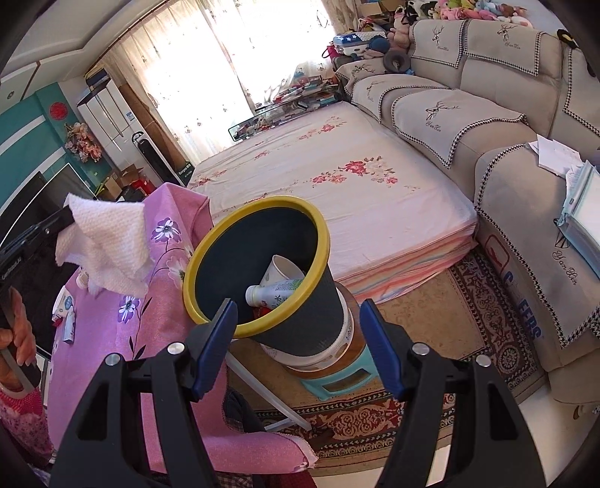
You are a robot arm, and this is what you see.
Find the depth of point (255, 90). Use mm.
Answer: Looks like 2253 mm.
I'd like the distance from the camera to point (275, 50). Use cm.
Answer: Close to 190.3 cm.
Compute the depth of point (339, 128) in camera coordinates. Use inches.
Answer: About 62.7 in from the camera.
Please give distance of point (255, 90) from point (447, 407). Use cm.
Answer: Somewhere around 312.1 cm.
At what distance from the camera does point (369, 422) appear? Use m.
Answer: 0.591 m or so.
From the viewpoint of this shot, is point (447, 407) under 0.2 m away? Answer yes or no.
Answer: no
